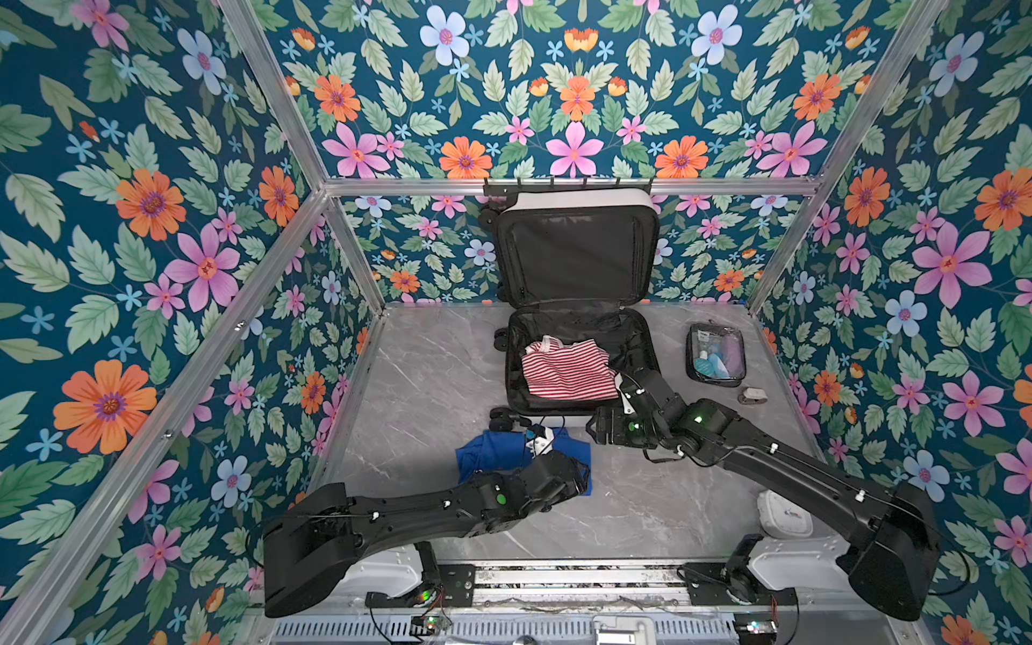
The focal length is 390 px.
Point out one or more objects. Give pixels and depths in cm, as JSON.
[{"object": "clear toiletry pouch black trim", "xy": [715, 353], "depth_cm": 109.5}, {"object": "small grey white box", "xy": [751, 395], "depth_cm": 97.6}]
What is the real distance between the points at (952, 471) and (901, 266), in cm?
37.3
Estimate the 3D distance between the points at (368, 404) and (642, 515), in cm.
71.3
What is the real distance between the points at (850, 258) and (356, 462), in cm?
121.5
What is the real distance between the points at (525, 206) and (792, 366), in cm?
84.4
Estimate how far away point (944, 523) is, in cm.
68.0
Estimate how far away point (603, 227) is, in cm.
88.5
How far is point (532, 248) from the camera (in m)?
0.94
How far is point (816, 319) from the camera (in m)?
0.99
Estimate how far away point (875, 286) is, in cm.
81.2
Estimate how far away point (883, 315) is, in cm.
79.5
